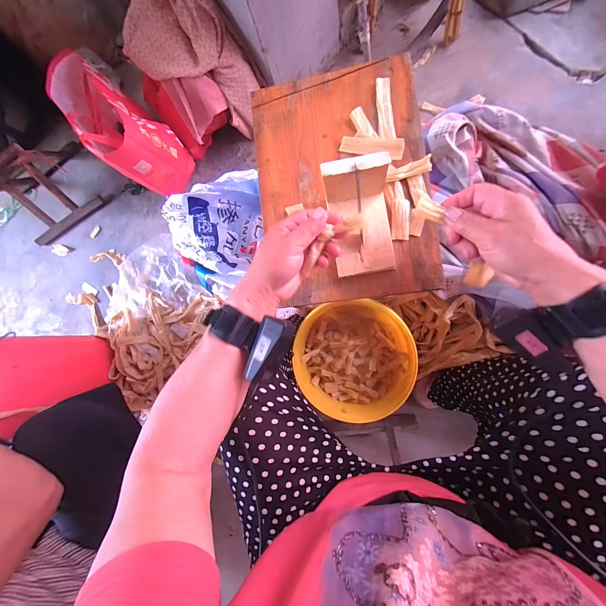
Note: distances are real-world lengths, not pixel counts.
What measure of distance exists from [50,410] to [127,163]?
0.59m

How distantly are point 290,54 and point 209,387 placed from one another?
84.8 centimetres

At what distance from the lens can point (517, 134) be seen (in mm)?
570

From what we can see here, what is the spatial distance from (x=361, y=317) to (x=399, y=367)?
140 millimetres

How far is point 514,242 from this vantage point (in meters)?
0.23

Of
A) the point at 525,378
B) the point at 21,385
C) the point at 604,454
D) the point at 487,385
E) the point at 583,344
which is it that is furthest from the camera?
the point at 21,385

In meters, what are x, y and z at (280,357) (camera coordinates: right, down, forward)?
(-0.023, 0.056, 0.268)

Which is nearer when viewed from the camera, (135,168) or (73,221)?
(135,168)

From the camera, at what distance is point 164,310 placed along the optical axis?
2.591 ft

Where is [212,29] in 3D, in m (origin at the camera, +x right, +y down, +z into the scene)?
(-0.212, -0.639, 0.605)

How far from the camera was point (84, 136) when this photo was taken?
2.100 ft

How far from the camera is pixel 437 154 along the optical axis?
1.863ft

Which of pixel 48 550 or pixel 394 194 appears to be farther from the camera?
pixel 48 550

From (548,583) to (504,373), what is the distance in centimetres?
34.0

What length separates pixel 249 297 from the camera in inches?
11.05

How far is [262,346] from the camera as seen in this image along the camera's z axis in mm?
264

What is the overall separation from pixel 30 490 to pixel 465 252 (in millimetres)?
733

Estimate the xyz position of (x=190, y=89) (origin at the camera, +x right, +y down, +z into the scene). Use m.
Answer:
(-0.298, -0.563, 0.682)

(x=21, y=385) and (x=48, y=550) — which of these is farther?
(x=21, y=385)

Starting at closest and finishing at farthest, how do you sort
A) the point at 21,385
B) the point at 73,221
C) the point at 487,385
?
the point at 487,385
the point at 21,385
the point at 73,221

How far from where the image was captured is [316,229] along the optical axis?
0.28 m

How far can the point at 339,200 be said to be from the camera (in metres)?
0.35

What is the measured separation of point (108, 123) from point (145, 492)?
2.965 feet
